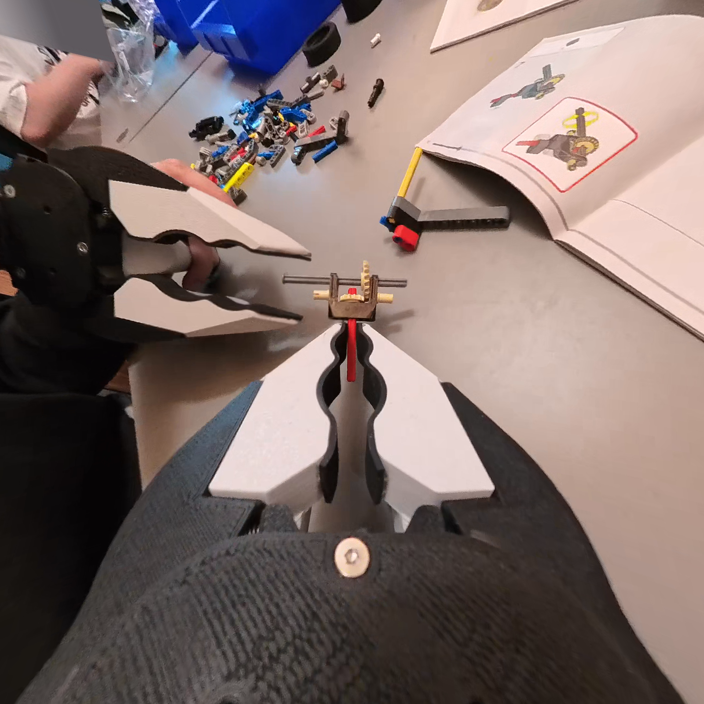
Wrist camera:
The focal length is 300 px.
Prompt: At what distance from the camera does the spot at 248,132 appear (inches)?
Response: 13.0 in

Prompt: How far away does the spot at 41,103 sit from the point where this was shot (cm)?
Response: 71.2 cm

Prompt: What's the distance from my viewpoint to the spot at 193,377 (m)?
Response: 0.230 m

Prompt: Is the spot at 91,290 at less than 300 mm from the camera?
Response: Yes

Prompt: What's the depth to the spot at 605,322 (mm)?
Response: 125 mm

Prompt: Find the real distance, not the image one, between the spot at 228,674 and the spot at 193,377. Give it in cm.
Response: 22.0 cm

